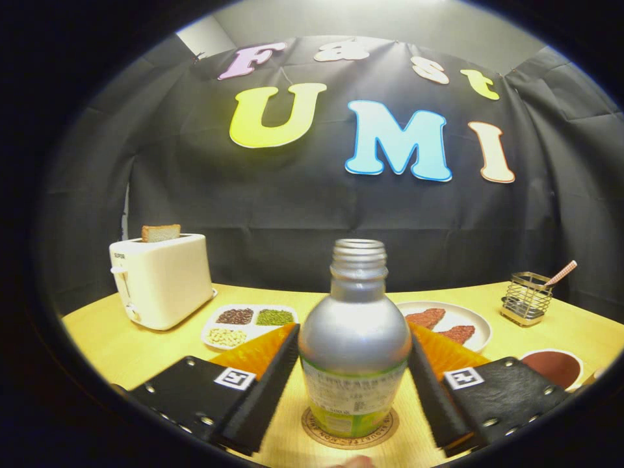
Operator: Is it the point at <241, 258> or the bottle located at <353, 364> that's closer to the camera? Tell me briefly.
Robot: That's the bottle located at <353, 364>.
Operator: Tell me whether the point at <402, 366> is closer to the camera than the point at <461, 228>. Write 1 for yes and 0 for no.
Robot: 1
Operator: Which one is closer to the lens, the point at <399, 397> or the point at <357, 115>, in this image? Tell me briefly.
Robot: The point at <399, 397> sits closer.
Operator: Please report the distance between the lens and the point at <528, 224>. No need to be exact. Tell me briefly.
Robot: Looks like 0.49 m.
